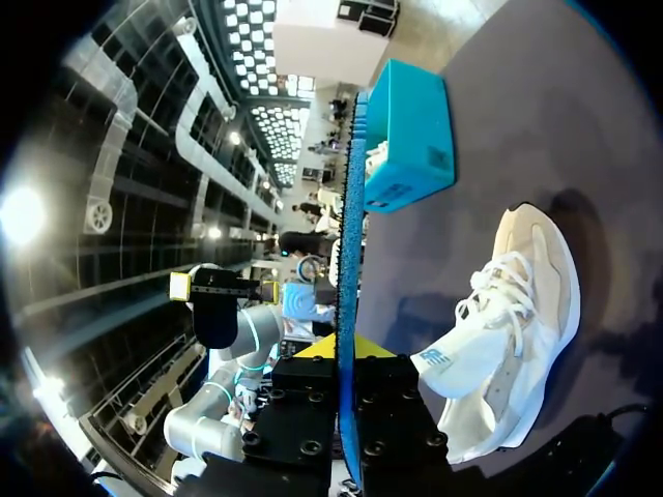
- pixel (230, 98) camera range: 4.97 m
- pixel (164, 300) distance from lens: 4.14 m
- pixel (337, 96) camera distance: 5.26 m
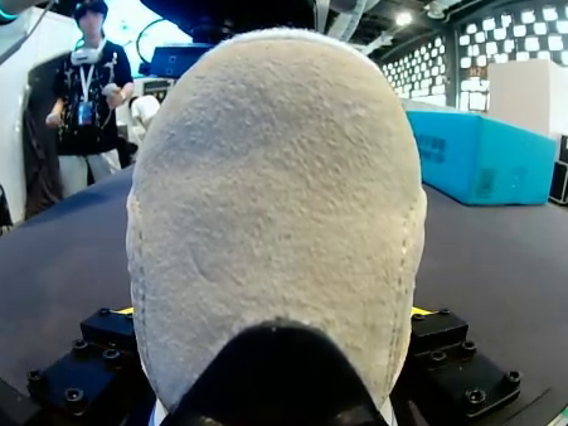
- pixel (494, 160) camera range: 0.32 m
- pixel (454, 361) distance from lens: 0.06 m
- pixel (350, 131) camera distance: 0.05 m
